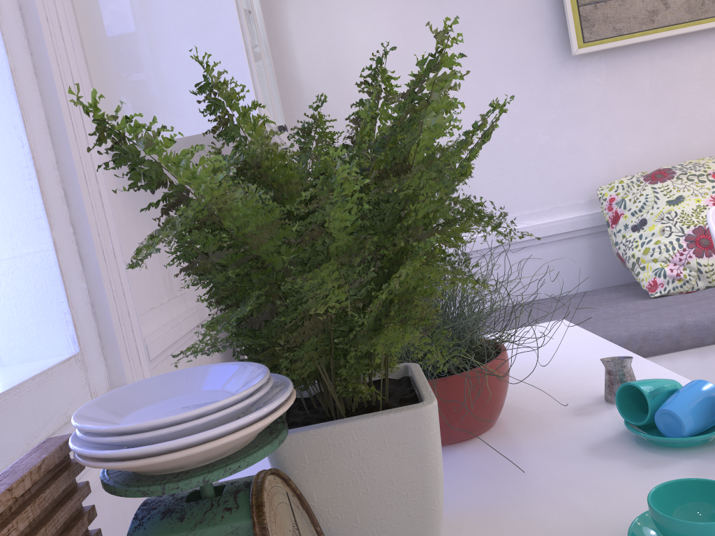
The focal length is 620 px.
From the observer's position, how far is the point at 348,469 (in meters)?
0.56

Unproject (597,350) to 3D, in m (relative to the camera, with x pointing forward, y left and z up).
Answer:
(1.20, -0.46, -0.16)

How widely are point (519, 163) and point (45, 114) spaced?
5.81 ft

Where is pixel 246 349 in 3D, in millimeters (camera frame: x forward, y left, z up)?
(590, 106, -77)

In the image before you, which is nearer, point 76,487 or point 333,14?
point 76,487

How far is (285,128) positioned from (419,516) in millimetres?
1519

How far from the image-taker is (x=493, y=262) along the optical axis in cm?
253

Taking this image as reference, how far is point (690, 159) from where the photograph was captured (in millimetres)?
2509

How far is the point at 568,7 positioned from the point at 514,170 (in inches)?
25.4

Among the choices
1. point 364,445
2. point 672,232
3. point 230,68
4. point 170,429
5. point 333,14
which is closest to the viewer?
point 170,429

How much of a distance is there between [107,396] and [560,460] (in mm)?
551

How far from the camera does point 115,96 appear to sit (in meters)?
1.52

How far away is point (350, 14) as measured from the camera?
2429 millimetres

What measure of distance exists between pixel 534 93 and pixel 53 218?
189 cm

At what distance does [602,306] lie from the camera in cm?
205

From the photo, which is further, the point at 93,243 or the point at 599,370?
the point at 93,243

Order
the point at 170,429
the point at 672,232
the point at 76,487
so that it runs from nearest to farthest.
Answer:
the point at 170,429 < the point at 76,487 < the point at 672,232

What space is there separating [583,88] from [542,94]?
0.17 meters

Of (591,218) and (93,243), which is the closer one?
(93,243)

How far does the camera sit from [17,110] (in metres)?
1.21

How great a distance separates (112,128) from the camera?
42 centimetres

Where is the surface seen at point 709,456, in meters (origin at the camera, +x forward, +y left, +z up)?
(0.71, -0.40, -0.22)

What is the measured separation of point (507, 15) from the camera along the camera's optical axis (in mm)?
2442
